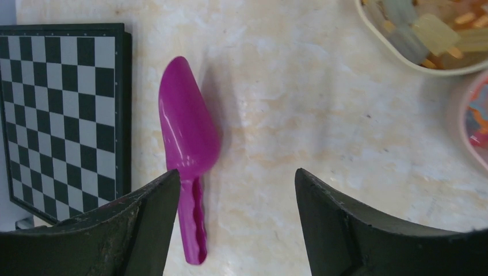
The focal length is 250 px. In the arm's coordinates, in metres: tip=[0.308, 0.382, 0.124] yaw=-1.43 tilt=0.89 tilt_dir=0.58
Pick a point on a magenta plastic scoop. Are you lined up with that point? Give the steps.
Magenta plastic scoop: pixel (190, 136)
Where the gripper would land if lowered straight down: (287, 152)
Error right in the picture ~ -0.077 m
Error up in the picture ~ 0.015 m
Picture right, in the arm's axes = (cos(yaw), sin(yaw)) = (cos(-1.43), sin(-1.43)) = (0.140, -0.990)
Picture up, in the arm's axes = (-sin(yaw), cos(yaw)) = (0.990, 0.140)
Move = error right * picture right + error up * picture up = -0.077 * (0.140, -0.990) + 0.015 * (0.990, 0.140) = (0.004, 0.078) m
Goal = tip + move = (0.308, 0.382) + (0.004, 0.078) = (0.312, 0.460) m
Length of the move = sqrt(0.004**2 + 0.078**2) = 0.078 m
Lined up (within 0.02 m)? 0.078 >= 0.02, so no
